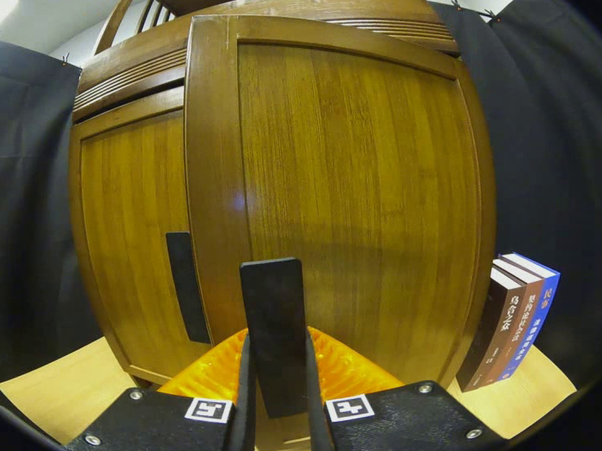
Operator: Tell me how far into the scene point 328,212 sits, measured from the camera. Roughly is fine.
Robot: 7 inches.
Operator: Range to point 141,293? Roughly is fine.
Robot: 12 inches.
Operator: Give the 3D distance separating point 141,293 and point 327,199. Roughly is fine.
Robot: 12 inches.
Operator: Give me the difference in range between point 274,320 and point 210,369, the first being farther. Roughly is fine.
Robot: 1 inch.
